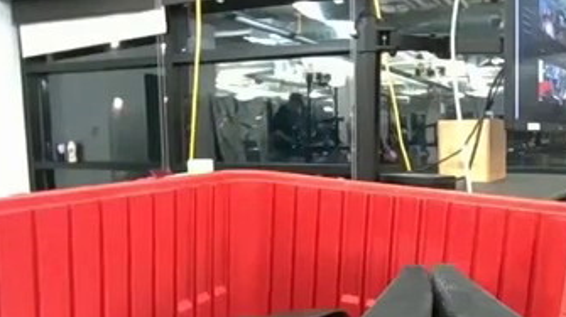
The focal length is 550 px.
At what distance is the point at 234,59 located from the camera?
4263 millimetres

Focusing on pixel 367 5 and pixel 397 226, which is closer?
pixel 397 226

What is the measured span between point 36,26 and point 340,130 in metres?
2.891

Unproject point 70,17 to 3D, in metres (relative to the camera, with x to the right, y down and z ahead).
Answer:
(-1.703, -1.145, 4.922)

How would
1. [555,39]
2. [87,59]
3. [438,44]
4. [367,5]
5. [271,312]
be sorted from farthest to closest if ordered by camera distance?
[87,59], [367,5], [438,44], [555,39], [271,312]

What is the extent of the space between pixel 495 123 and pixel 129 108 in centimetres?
397.5

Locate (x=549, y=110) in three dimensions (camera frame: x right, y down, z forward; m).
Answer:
(0.549, -0.102, 1.061)

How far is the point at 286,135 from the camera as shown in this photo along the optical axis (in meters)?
4.178

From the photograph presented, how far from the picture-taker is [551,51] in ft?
3.521

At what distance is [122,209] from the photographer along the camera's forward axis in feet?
1.739

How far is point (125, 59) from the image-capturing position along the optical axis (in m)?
4.786

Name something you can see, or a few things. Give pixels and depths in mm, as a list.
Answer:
- bin (38, 292): 465 mm

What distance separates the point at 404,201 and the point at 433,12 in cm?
322.5

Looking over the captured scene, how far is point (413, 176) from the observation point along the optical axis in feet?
4.119

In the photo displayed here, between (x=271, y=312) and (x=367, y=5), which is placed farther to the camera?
(x=367, y=5)

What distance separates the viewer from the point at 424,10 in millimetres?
3580

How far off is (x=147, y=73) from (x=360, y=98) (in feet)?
12.113

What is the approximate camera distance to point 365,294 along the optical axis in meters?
0.635
